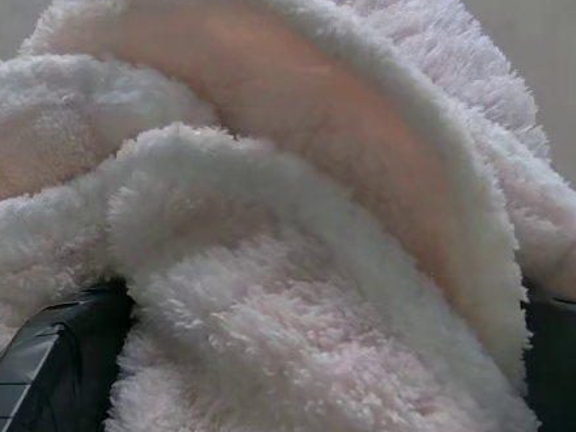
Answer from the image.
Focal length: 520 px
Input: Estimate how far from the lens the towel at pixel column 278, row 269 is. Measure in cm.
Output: 7.4 cm.
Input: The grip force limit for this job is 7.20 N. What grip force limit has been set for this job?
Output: The grip force limit is 7.20 N.
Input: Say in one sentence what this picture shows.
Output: The picture shows a close-up of soft, fluffy, pale pink fabric bunched up in front of a dark gripper.
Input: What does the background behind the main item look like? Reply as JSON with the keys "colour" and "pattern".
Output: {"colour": "grey", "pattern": "plain"}
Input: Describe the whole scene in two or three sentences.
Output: A fluffy, pale pink and whitish fabric lies in loose folds and fills most of the view. Dark gripper parts show at the lower left and right edges. A plain greyish background is visible in the upper corners.
